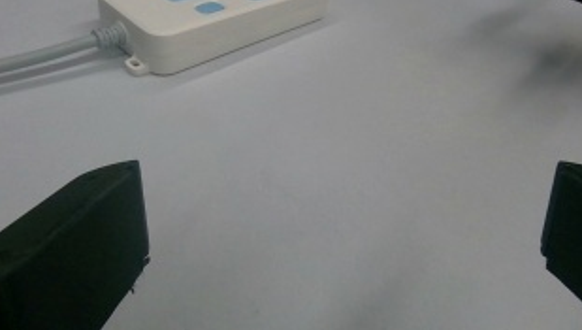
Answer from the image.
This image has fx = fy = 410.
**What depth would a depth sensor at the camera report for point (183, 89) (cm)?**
25 cm

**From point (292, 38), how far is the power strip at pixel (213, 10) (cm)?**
7 cm

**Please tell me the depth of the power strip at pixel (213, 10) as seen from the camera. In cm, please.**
26 cm

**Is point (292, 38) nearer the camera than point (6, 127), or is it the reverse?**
Point (6, 127)

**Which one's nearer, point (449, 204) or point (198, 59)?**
Point (449, 204)

